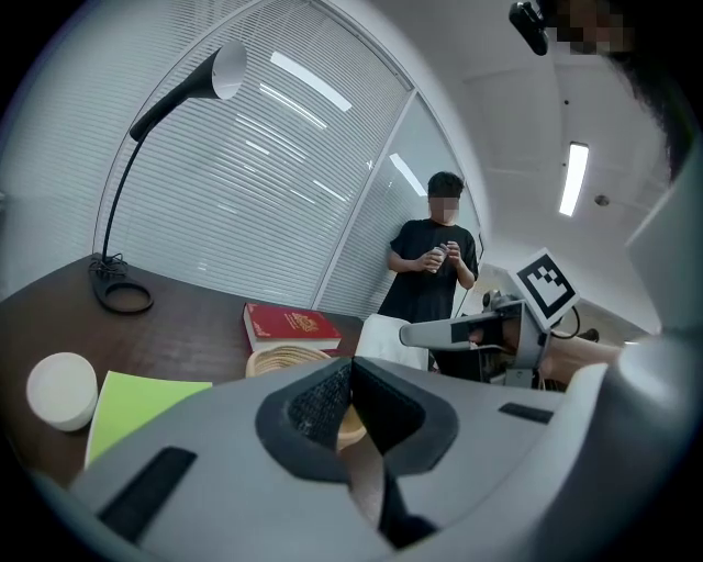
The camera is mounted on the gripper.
**I'd like the distance from the camera to the spot at <391, 160>. Answer in m.**
0.869

**The spot at <304, 293> and the spot at <235, 235>: which of them is farther from the lens?**
spot at <304, 293>

**Give an estimate of the distance between the spot at <235, 235> and the spot at <203, 319>. Answer in m.**
0.367

**Which is the closer of the two, the spot at <279, 284> or the spot at <406, 311>?**
spot at <279, 284>

**Let me know the depth of the spot at <203, 319>. Answer in m.**
0.327

**I want to know how far the spot at <202, 317> is from the camera. Answer in m.**
0.331

